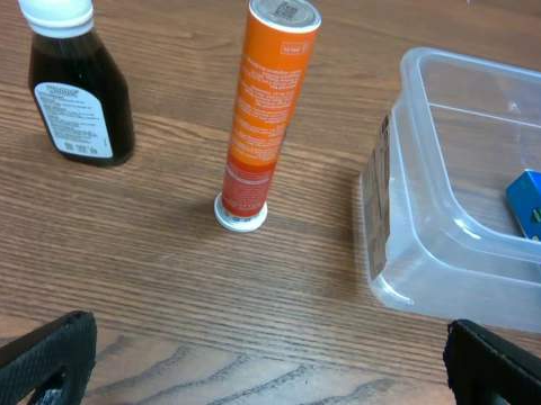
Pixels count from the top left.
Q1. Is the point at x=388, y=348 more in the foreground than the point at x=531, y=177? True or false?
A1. True.

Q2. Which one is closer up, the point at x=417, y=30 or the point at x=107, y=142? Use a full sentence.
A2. Between the point at x=417, y=30 and the point at x=107, y=142, the lens is nearest to the point at x=107, y=142.

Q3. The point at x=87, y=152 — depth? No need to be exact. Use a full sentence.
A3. The point at x=87, y=152 has a depth from the camera of 23 centimeters.

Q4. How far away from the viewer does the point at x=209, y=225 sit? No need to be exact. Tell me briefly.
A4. The depth of the point at x=209, y=225 is 23 centimeters.

